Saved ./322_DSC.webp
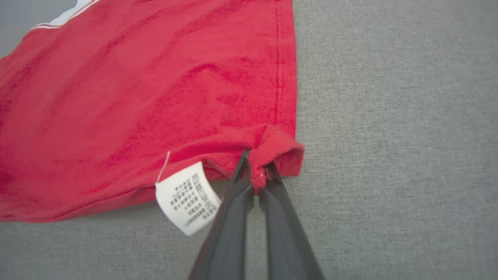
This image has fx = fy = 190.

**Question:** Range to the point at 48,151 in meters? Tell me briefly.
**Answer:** About 0.176 m.

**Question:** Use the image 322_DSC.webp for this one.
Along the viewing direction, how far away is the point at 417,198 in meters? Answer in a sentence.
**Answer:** Its depth is about 0.122 m.

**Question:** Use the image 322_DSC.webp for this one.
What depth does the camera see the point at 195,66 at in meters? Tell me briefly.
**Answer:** Estimated at 0.176 m.

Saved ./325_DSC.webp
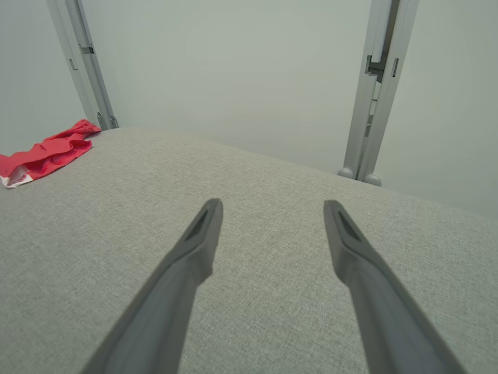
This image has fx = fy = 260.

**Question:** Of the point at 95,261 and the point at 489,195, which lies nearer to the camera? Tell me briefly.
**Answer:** The point at 95,261, I think.

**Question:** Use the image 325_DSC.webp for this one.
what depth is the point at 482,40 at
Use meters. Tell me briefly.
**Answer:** Maybe 0.402 m.

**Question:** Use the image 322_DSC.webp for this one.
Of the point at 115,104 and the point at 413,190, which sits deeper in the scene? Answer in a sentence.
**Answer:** The point at 115,104 lies farther out.

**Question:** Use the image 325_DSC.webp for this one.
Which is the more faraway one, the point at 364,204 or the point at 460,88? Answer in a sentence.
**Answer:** The point at 460,88 is deeper.

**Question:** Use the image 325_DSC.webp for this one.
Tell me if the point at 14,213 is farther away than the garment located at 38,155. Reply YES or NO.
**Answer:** NO

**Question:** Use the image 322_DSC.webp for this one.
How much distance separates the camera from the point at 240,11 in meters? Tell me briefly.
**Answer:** Roughly 0.210 m.

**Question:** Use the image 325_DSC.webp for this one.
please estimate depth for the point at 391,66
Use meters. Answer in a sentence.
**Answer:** I'd estimate 0.498 m.

